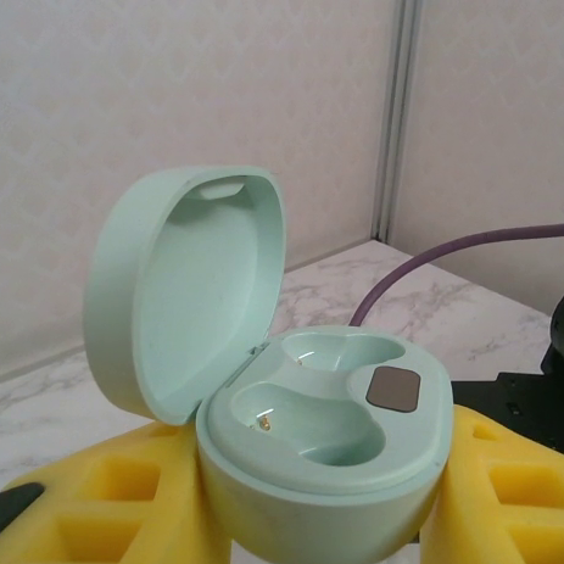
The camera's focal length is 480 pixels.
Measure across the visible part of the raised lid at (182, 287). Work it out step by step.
Physical span ≈ 3.7 cm
Endpoints: (150, 416), (213, 167)
Apparent span = √((213 - 150)² + (416 - 167)²) = 257 px
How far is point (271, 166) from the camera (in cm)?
75.5
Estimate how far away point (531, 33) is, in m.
0.704
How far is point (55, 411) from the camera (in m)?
0.517
